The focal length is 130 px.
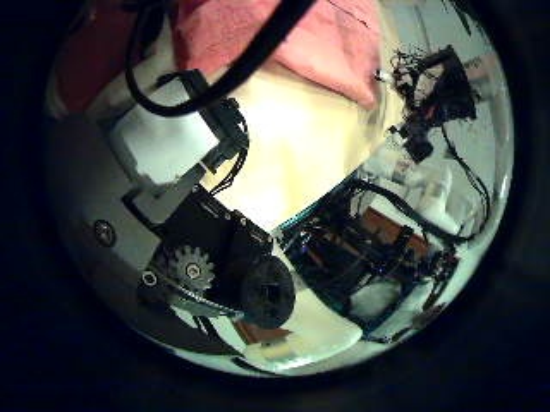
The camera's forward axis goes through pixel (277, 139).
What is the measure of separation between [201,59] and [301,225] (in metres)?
0.435

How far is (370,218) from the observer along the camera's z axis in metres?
1.134

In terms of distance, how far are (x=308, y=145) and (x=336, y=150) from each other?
0.255 ft

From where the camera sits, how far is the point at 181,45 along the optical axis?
82 mm

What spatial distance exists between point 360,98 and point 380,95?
169 mm

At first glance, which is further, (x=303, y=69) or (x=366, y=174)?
(x=366, y=174)

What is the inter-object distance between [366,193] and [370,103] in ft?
3.636

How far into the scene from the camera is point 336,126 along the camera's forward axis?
8.62 inches

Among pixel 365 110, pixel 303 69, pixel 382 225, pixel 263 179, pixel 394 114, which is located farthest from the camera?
pixel 382 225

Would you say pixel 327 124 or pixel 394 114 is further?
pixel 394 114

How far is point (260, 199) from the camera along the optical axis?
180mm

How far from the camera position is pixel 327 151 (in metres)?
0.225

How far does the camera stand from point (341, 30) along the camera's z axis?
17.1 cm

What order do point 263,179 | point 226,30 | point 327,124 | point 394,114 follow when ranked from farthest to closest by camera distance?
1. point 394,114
2. point 327,124
3. point 263,179
4. point 226,30

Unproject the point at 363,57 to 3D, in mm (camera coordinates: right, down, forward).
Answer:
(189, -178, 219)

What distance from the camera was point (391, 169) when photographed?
1.007 ft

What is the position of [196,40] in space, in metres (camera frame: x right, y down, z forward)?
(-0.071, -0.087, 0.084)

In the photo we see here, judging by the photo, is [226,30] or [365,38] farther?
[365,38]

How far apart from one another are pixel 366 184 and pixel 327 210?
5.95 inches

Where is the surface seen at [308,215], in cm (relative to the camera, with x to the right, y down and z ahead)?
(9.3, 22.5, 34.3)

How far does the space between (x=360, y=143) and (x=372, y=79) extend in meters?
0.160

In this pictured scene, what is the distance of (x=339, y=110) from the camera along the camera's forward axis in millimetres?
214

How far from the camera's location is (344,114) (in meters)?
0.224
